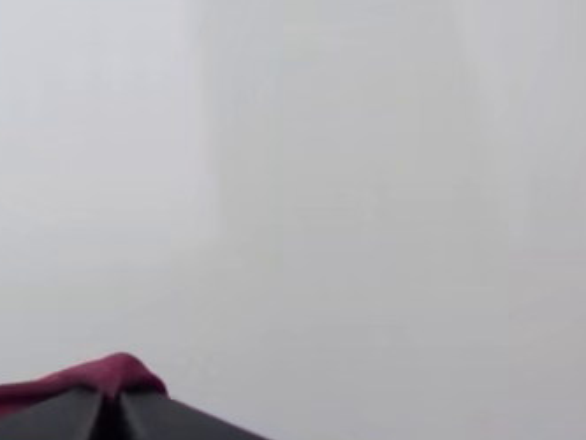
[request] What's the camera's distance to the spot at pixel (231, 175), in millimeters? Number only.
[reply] 432
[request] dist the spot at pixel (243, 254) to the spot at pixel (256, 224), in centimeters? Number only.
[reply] 2.3
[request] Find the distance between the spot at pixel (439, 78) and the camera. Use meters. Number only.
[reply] 0.440
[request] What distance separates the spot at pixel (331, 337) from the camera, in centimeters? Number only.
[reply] 43.1
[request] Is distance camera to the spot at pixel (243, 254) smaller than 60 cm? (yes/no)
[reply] Yes
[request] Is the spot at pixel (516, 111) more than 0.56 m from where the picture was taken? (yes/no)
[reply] No
